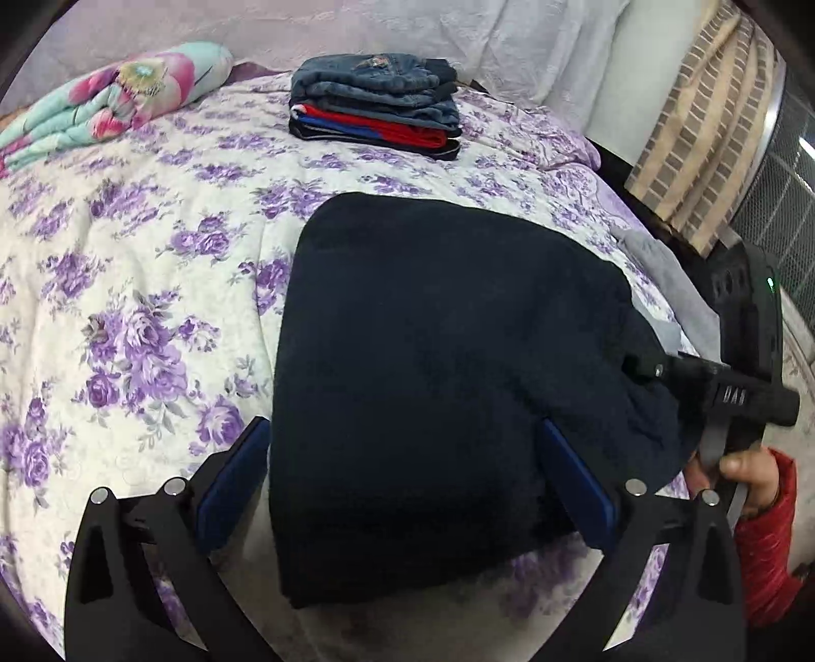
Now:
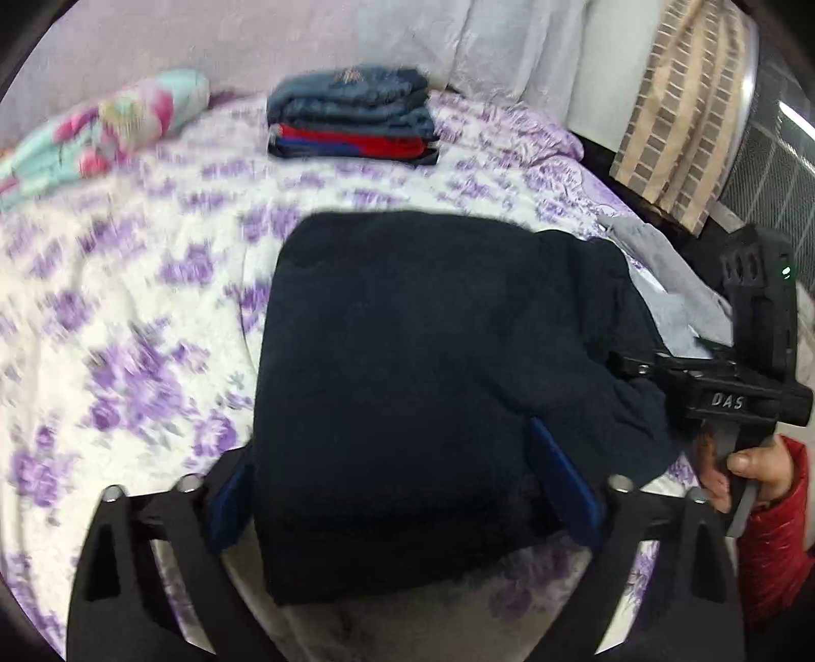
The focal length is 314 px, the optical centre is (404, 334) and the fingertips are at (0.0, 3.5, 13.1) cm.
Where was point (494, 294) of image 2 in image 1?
[515, 291]
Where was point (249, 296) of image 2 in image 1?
[267, 274]
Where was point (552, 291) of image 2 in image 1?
[569, 293]
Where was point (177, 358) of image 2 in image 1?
[184, 335]
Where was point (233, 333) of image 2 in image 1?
[248, 313]
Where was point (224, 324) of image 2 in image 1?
[238, 302]
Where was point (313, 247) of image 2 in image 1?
[337, 229]
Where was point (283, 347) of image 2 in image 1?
[303, 333]
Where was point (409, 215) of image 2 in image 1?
[437, 205]
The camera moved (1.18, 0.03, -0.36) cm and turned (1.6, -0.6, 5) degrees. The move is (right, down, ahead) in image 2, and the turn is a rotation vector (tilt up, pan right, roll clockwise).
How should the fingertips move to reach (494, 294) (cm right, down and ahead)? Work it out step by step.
Match in image 1: (515, 291)
Lens distortion: too large to triangulate
Estimated depth ~ 13.0 cm
Right of the camera ~ 3.9 cm
Down from the camera ~ -1.7 cm
Offset = (right, down, depth) - fingertips = (3.9, -1.7, 13.0) - (0.0, 3.5, 13.1) = (3.9, -5.2, -0.1) cm
Between the fingers? no
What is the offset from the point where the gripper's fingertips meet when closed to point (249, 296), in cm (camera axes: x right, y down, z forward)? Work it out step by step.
Match in image 1: (267, 274)
Lens distortion: too large to triangulate
Estimated depth ~ 15.4 cm
Right of the camera ~ -8.3 cm
Down from the camera ~ -2.1 cm
Offset = (right, down, depth) - fingertips = (-8.3, -2.1, 15.4) - (0.0, 3.5, 13.1) = (-8.3, -5.6, 2.3) cm
Between the fingers? no
